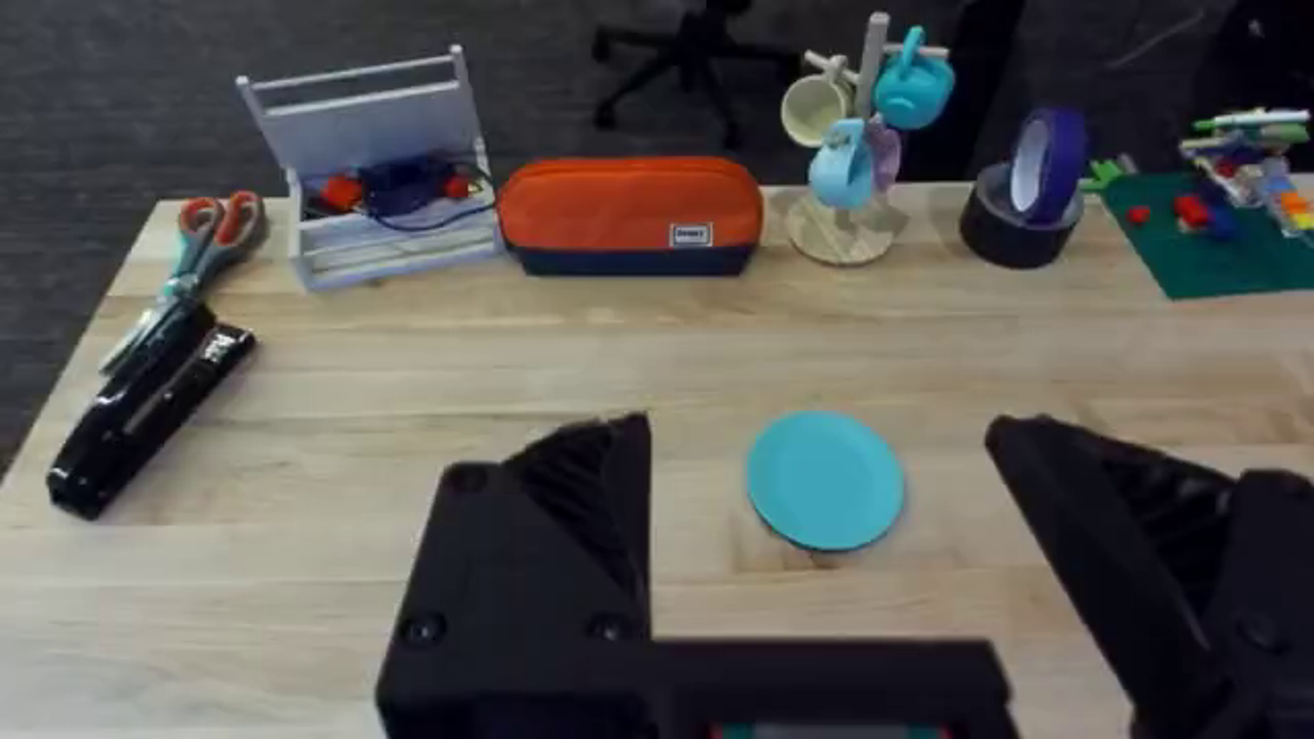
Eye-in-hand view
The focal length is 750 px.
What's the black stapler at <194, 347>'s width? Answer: 2.4 in
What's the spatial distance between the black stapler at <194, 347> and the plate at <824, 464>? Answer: 19.8 in
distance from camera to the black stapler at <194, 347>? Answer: 23.4 in
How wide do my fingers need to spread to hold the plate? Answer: 4.4 in
